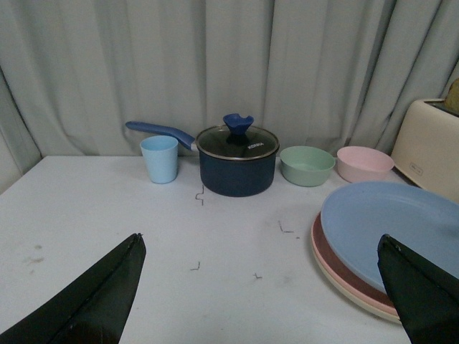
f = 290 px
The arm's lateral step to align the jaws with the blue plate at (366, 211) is 0.224 meters right.
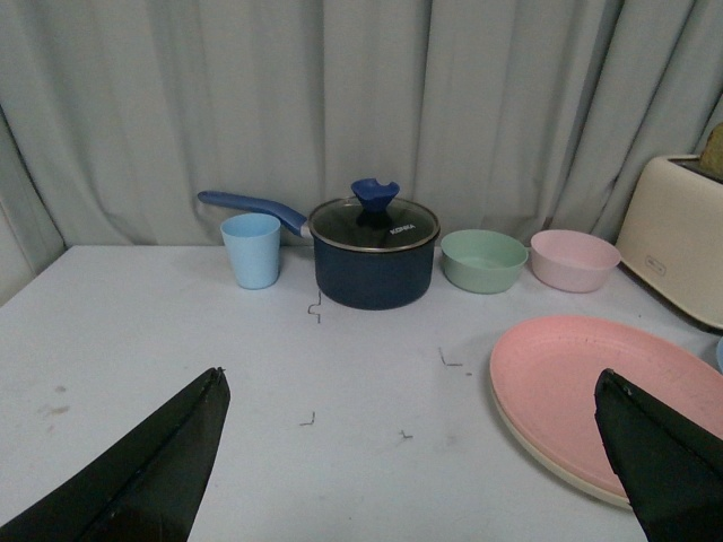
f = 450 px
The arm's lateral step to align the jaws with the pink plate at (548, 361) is 0.189 meters right.
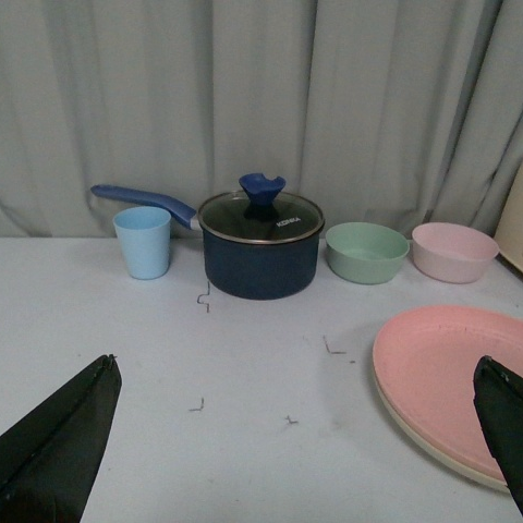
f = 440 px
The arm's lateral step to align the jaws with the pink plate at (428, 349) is 0.189 meters right.
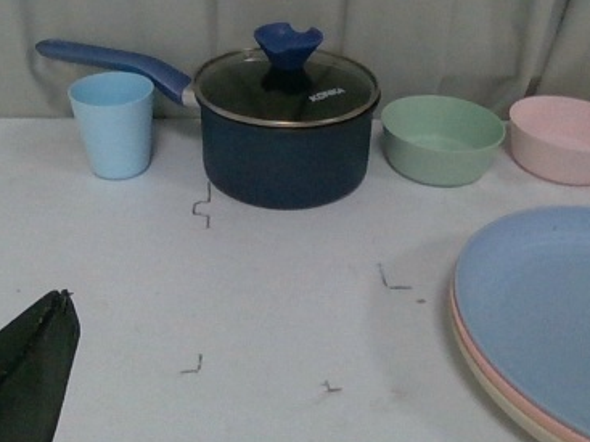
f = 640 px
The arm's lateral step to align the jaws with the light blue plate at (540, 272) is 0.198 meters right.
